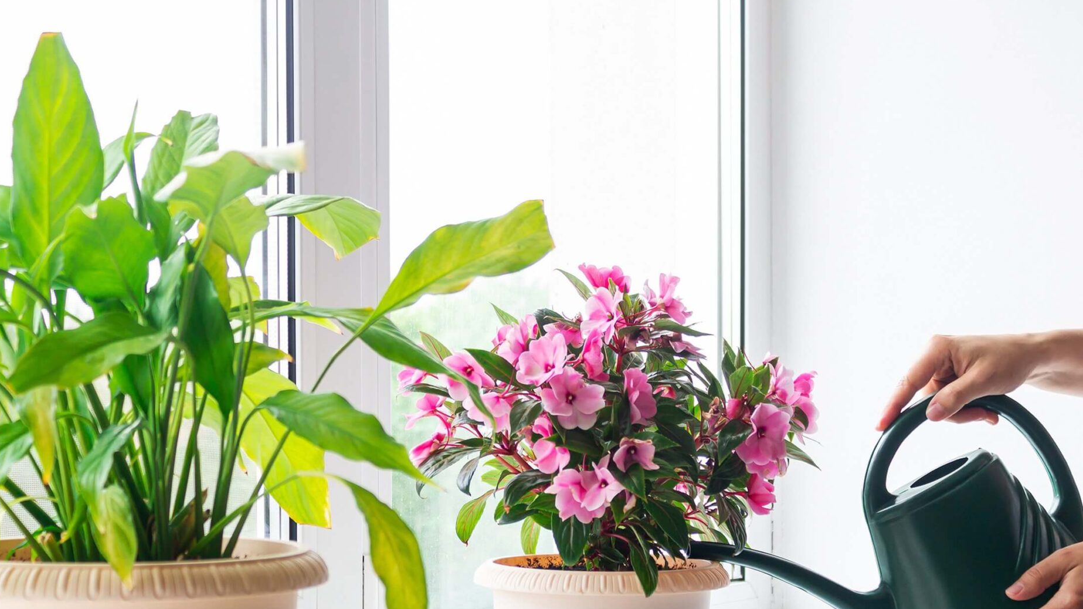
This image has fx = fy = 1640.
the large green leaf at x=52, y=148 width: 5.0 cm
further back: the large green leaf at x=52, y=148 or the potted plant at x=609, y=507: The potted plant
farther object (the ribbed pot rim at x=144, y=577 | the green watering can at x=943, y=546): The green watering can
